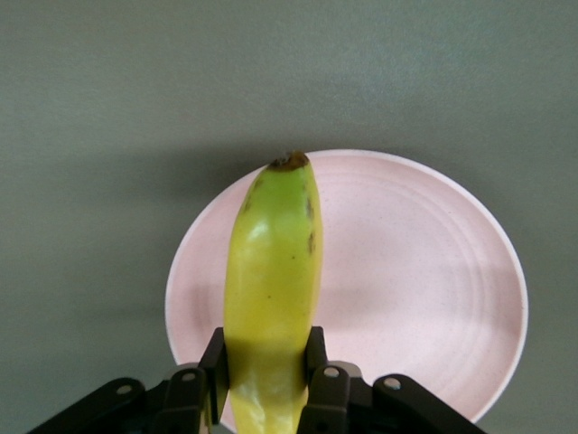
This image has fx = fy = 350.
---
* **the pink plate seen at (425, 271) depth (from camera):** 201 millimetres
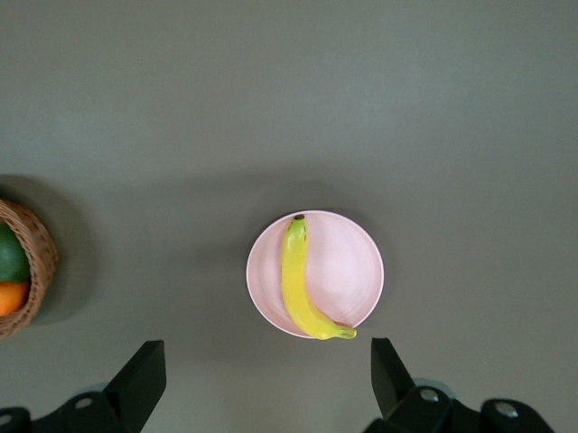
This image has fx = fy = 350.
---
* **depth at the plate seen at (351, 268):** 513 millimetres
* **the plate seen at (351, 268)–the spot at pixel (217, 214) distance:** 213 millimetres
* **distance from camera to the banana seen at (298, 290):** 500 millimetres
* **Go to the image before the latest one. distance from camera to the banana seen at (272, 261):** 121 millimetres
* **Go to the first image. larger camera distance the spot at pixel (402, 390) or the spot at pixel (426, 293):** the spot at pixel (426, 293)
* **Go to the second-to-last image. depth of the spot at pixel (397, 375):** 111 millimetres
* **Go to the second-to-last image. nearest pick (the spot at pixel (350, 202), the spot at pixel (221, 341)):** the spot at pixel (221, 341)
